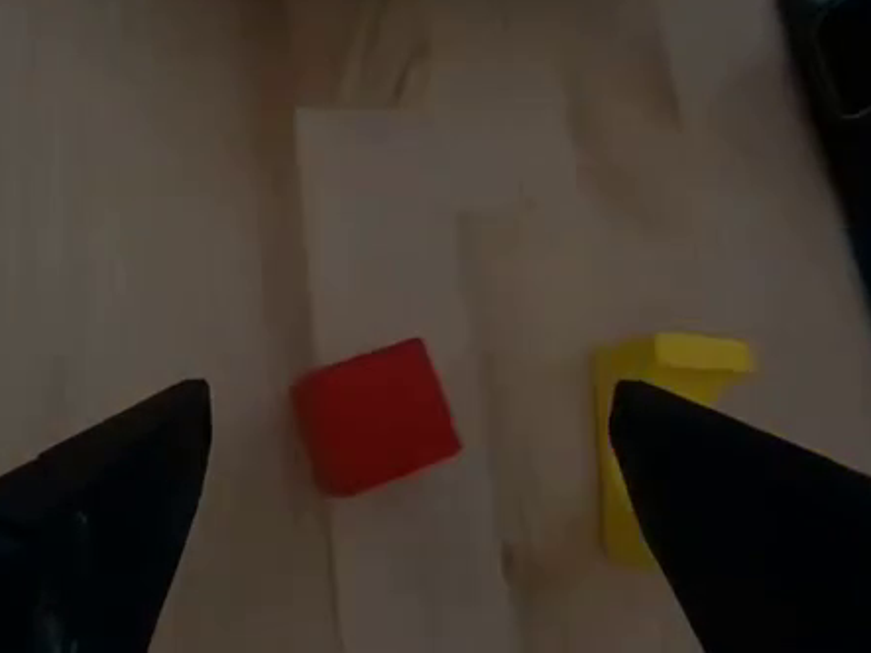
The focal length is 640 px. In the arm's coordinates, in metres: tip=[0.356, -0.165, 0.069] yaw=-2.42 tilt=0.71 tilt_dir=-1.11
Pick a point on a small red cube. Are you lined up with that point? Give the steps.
Small red cube: pixel (376, 414)
Where the gripper would land if it went straight down: (367, 444)
Offset right in the picture ≈ 0.002 m
Offset up in the picture ≈ 0.007 m
Picture right, in the arm's axes = (cos(yaw), sin(yaw)) = (cos(-2.42), sin(-2.42)) = (-0.751, -0.661)
Picture up, in the arm's axes = (-sin(yaw), cos(yaw)) = (0.661, -0.751)
Move = offset right · picture right + offset up · picture up = 0.002 · (-0.751, -0.661) + 0.007 · (0.661, -0.751) = (0.003, -0.007) m
Target = tip + move = (0.356, -0.165) + (0.003, -0.007) = (0.359, -0.172) m
Distance to move = √(0.003² + (-0.007)²) = 0.008 m
Lined up (within 0.02 m)? 0.008 < 0.02, so yes
